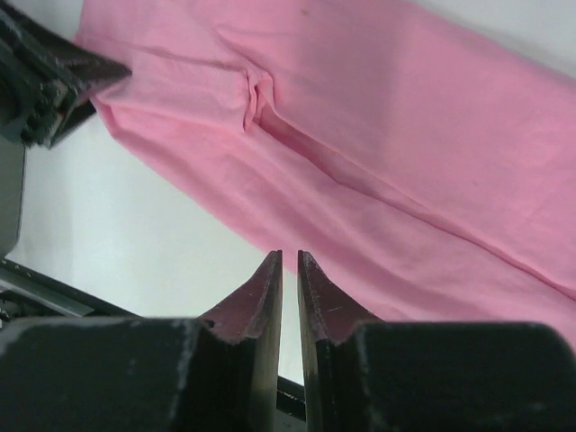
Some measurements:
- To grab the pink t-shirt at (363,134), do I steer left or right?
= right
